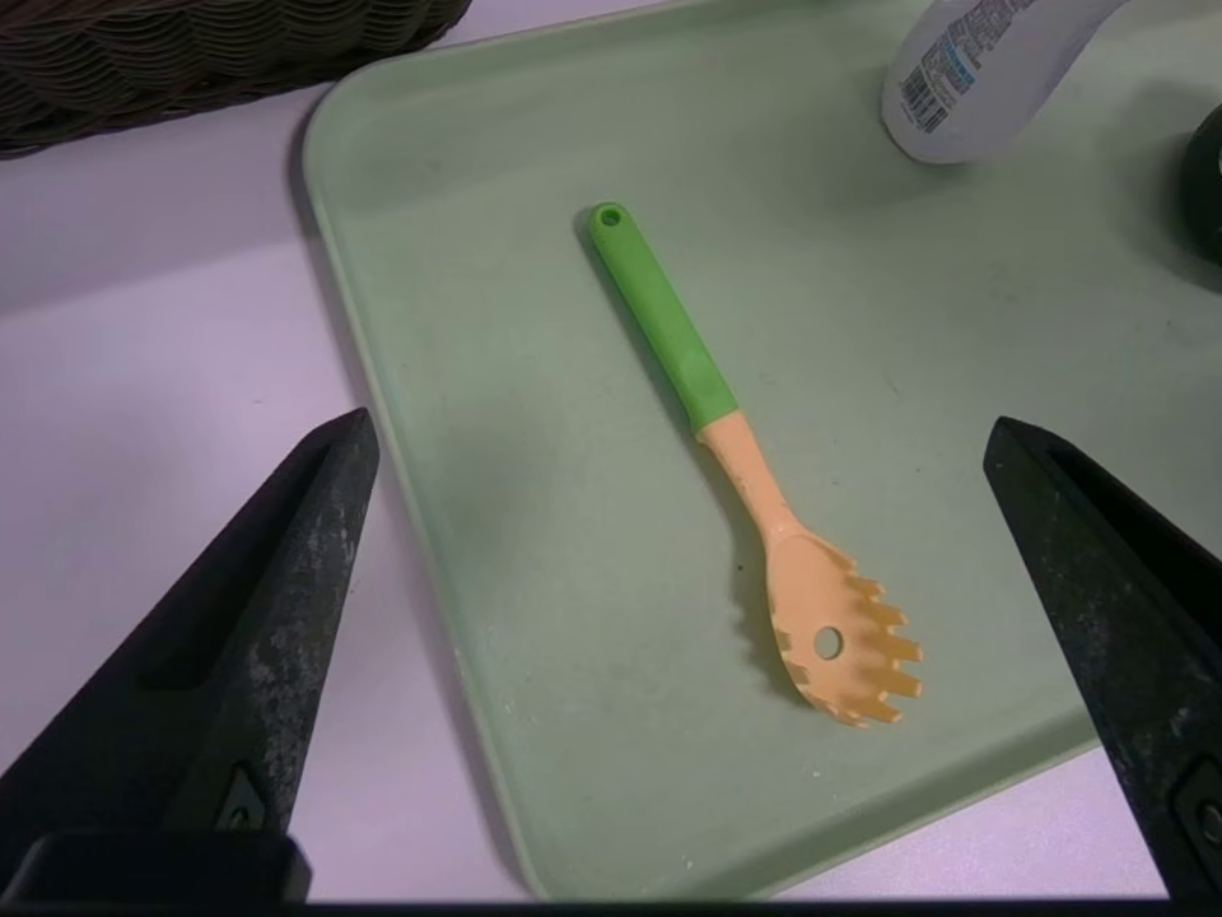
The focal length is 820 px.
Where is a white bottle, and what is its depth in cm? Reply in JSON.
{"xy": [992, 49], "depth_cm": 23.1}
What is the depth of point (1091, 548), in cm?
9.6
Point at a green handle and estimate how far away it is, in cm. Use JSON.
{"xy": [612, 231], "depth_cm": 25.0}
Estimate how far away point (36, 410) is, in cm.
22.8
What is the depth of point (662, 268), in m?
0.262
